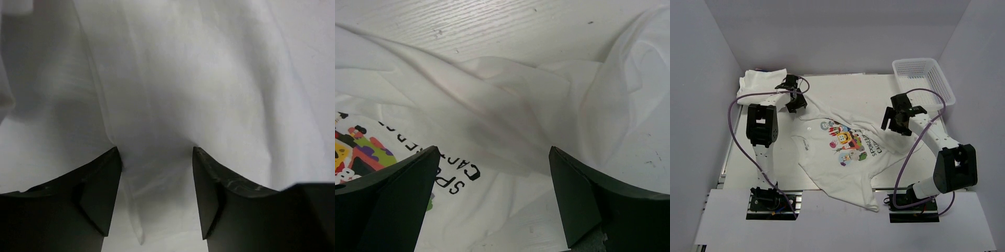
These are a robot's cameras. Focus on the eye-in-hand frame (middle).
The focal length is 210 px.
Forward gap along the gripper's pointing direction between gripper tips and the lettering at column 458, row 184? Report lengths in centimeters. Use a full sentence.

Along the tool axis, the lettering at column 458, row 184 sits beyond the tool tip by 3.0 centimeters.

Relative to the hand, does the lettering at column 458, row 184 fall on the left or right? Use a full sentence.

With respect to the fingers, the lettering at column 458, row 184 is located on the left.

